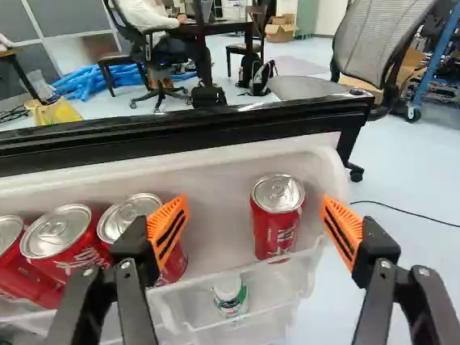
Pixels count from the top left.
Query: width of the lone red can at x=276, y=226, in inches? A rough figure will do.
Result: 2in
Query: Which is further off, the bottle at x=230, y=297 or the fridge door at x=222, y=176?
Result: The bottle
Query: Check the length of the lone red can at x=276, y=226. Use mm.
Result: 87mm
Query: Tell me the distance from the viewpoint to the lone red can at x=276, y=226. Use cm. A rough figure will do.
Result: 19cm
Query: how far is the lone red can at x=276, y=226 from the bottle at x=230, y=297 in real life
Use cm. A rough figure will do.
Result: 17cm
